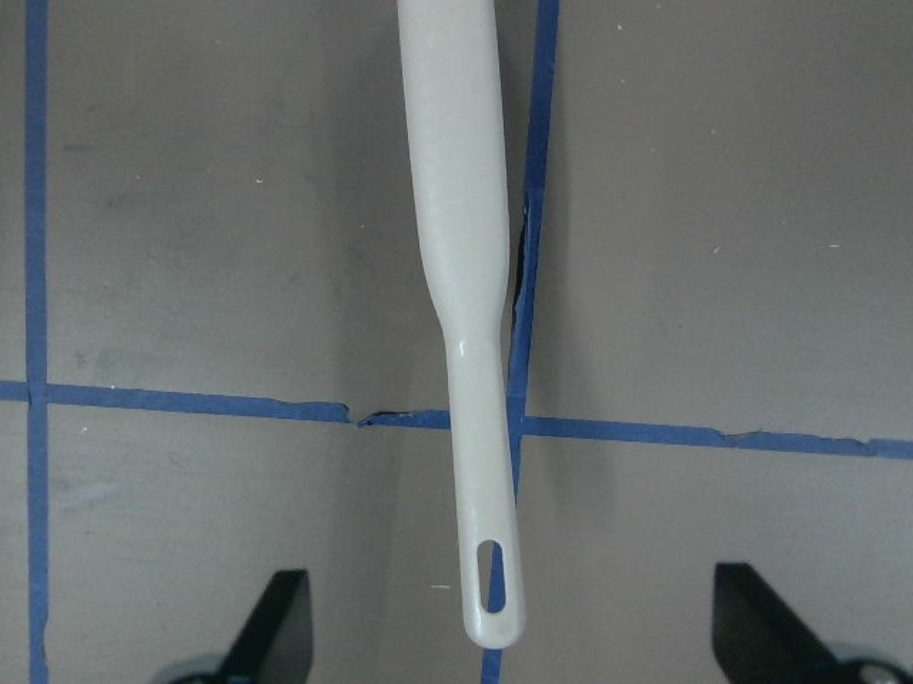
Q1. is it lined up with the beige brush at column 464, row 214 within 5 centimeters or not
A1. no

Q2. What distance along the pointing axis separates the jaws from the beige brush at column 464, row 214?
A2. The beige brush at column 464, row 214: 4.6 inches.

